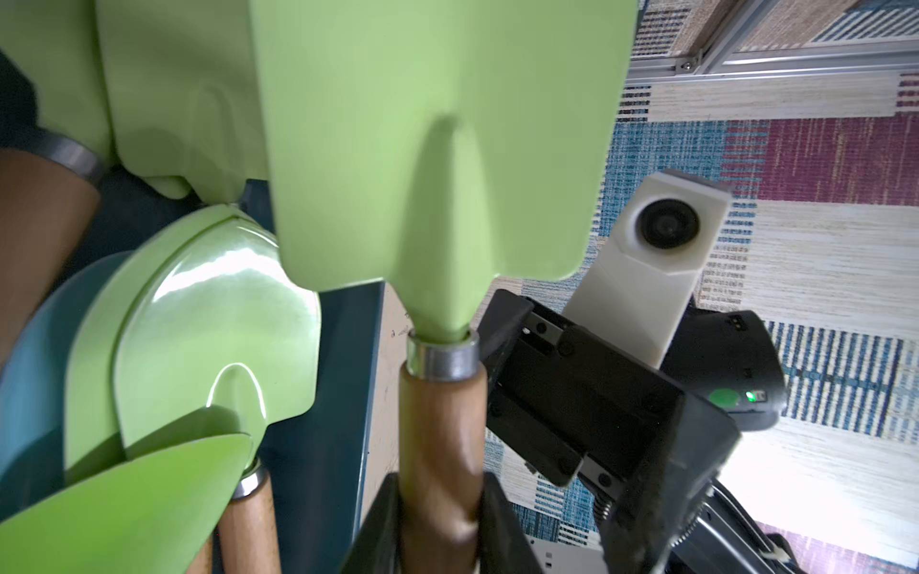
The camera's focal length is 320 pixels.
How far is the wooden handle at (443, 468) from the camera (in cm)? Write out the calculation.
True span ~ 2.0 cm
Opposite edges: (399, 468), (482, 469)
Span in the image = sqrt((482 - 399)**2 + (469 - 468)**2) = 83 px
Distance = focal length * true span / span in the image = 320 * 2.0 / 83 = 7.7 cm
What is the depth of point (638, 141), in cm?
63.1
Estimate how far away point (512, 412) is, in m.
0.17
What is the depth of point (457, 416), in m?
0.07
